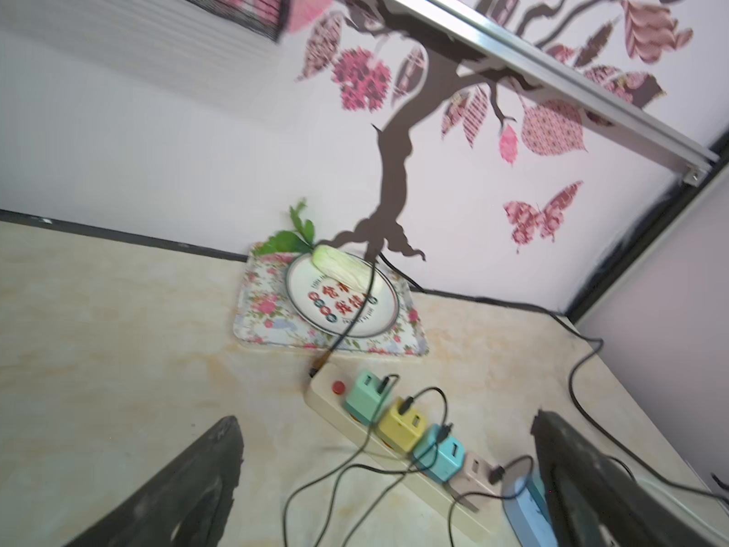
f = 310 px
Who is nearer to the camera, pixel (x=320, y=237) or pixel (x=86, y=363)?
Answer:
pixel (x=86, y=363)
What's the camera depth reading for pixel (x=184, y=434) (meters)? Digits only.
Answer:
0.320
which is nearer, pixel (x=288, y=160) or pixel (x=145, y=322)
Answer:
pixel (x=145, y=322)
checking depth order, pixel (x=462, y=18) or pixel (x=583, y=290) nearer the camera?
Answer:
pixel (x=462, y=18)
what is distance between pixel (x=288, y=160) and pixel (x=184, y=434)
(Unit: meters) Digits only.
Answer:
0.365
